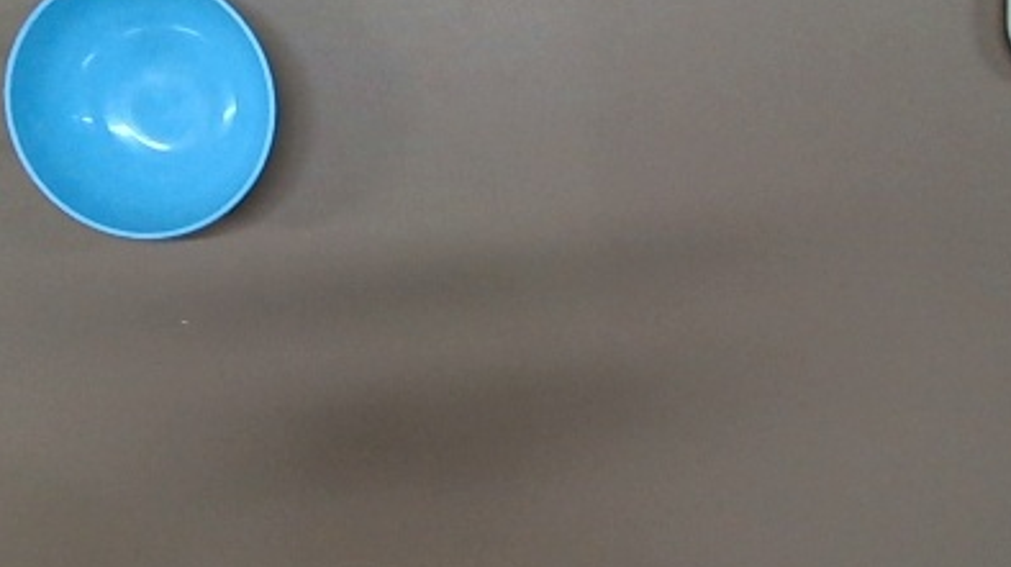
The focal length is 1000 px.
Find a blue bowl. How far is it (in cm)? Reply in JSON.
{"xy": [137, 80], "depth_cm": 52.6}
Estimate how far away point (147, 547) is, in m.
0.591
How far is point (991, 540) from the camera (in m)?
0.597
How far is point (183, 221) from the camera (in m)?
0.518
